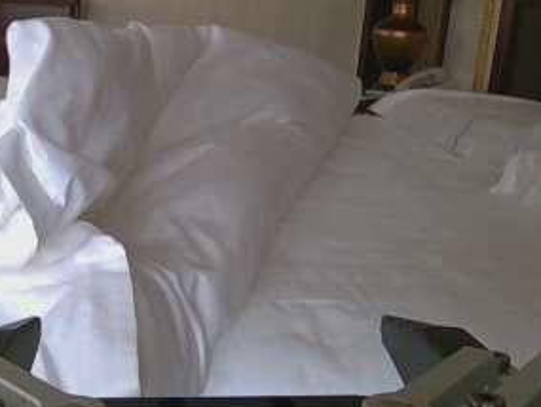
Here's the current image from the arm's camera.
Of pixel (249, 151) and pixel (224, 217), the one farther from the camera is pixel (249, 151).
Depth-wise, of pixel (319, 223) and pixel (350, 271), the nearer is pixel (350, 271).
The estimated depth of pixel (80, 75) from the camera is 61.8 centimeters.
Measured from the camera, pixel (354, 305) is 84.3 centimeters away.
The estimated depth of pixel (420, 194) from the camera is 143.4 centimeters.
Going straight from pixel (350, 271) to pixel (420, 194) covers 52.5 centimeters.
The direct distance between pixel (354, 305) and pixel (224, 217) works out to 17.1 centimeters.
